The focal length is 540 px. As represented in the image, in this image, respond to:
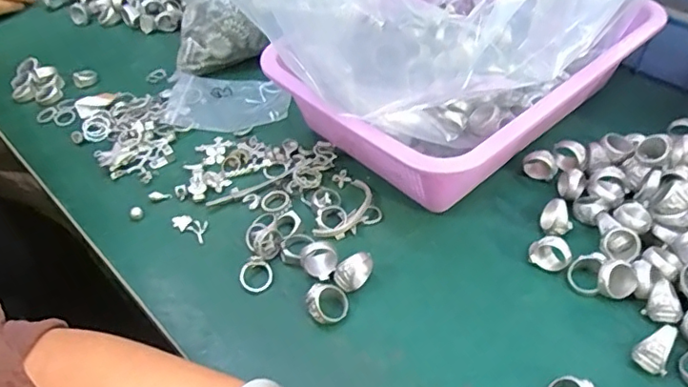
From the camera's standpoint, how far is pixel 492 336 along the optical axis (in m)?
0.35

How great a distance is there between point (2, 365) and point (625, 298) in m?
0.35

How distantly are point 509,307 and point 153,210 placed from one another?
28.5 cm

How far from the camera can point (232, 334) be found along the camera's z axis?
36.2cm

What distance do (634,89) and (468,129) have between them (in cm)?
22.2

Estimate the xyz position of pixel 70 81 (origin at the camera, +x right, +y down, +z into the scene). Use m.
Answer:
(-0.286, -0.117, 0.569)

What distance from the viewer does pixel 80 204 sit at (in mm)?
451

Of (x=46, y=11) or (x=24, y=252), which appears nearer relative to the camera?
(x=46, y=11)

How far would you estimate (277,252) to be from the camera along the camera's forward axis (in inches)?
15.77

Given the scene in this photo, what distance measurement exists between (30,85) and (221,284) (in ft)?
1.13

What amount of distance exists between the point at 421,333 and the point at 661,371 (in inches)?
5.52

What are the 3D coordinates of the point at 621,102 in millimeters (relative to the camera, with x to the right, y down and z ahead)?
(269, -88, 527)

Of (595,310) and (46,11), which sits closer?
(595,310)

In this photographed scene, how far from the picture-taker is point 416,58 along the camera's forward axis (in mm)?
414

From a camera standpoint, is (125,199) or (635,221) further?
(125,199)

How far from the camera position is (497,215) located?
16.48 inches

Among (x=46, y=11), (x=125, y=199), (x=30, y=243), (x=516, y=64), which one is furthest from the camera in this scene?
(x=30, y=243)

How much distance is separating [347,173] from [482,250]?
130 millimetres

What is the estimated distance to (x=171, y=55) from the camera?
599 mm

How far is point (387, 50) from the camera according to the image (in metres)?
0.42

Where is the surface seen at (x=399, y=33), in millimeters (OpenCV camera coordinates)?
(45, -130, 441)

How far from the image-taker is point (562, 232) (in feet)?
1.27

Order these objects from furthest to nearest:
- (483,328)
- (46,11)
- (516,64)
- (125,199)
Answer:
1. (46,11)
2. (125,199)
3. (516,64)
4. (483,328)
